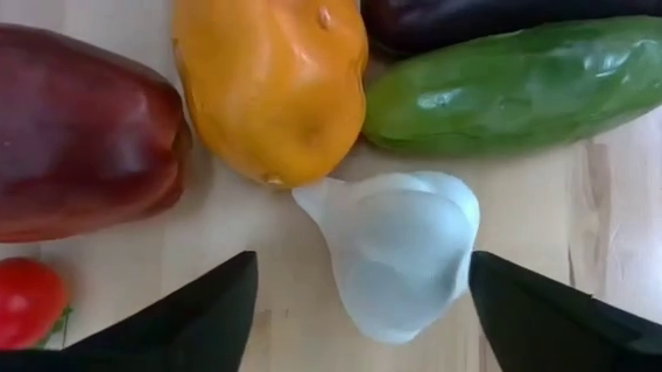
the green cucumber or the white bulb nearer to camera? white bulb
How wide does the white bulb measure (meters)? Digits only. 0.051
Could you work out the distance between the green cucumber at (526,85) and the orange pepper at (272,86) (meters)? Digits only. 0.094
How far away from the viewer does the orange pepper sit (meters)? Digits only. 0.104
